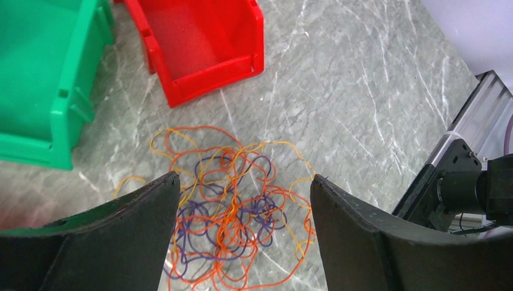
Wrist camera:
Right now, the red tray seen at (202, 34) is 24.5cm from the gripper tips.
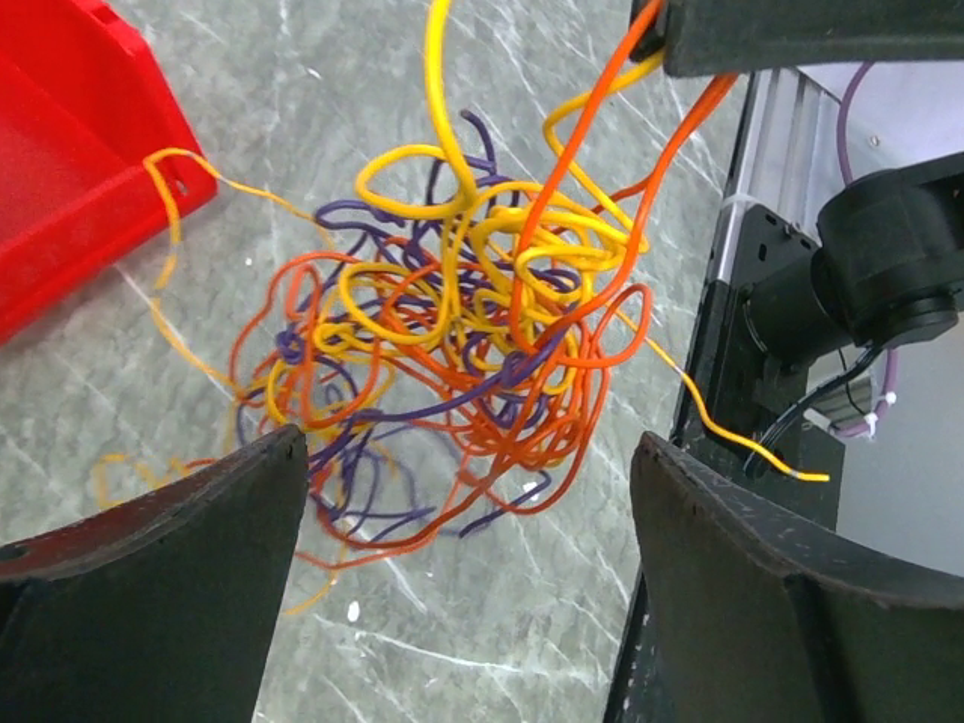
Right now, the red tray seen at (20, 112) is 28.9cm from the gripper tips.
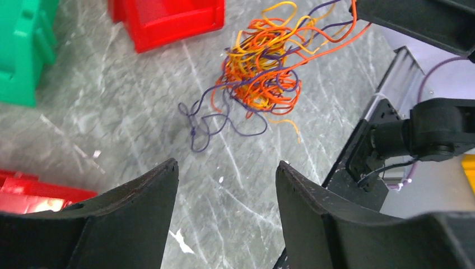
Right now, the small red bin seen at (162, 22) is 19.2cm from the gripper tips.
